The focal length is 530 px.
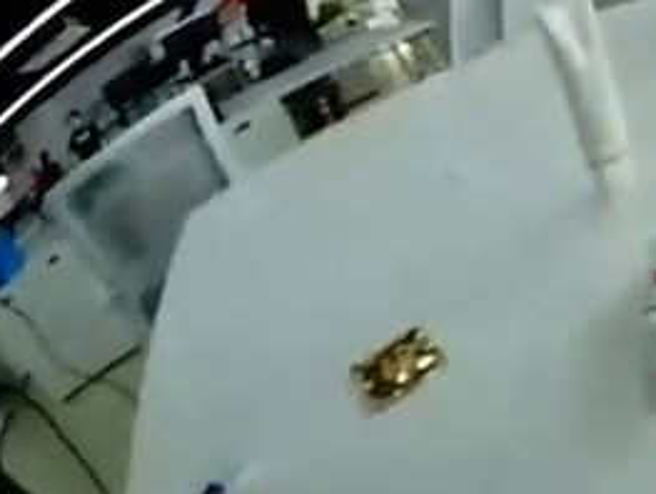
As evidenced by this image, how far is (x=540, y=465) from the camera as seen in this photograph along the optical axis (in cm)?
24.5

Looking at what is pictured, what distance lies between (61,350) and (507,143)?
268.5 centimetres

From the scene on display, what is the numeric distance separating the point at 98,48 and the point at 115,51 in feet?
0.745

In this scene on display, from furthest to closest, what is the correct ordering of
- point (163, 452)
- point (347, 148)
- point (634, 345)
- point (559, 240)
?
point (347, 148) → point (163, 452) → point (559, 240) → point (634, 345)

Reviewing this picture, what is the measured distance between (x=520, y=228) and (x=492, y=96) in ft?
1.471

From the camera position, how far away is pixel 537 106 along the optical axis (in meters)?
0.694

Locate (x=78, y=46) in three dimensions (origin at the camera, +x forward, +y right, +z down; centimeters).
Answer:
(531.2, -299.0, -230.6)

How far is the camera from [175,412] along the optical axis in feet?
1.615

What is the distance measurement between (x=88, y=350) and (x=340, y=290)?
255.5 centimetres

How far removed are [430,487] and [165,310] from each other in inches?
21.76

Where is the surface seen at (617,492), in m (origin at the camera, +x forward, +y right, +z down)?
(0.206, 0.135, 0.118)

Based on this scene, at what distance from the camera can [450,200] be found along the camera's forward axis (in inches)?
22.09

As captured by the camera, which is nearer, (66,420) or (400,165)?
(400,165)

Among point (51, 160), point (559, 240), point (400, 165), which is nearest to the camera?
point (559, 240)

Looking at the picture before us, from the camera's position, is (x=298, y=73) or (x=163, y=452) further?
(x=298, y=73)

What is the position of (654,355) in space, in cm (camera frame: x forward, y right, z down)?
(23.6, 17.1, 5.5)

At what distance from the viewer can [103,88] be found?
535.1cm

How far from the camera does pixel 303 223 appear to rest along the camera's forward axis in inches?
28.58

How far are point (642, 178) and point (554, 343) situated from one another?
214mm

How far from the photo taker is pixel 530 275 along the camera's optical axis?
1.264 ft

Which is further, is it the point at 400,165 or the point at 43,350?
the point at 43,350

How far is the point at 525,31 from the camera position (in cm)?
269.0

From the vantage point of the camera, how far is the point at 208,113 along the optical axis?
120.1cm
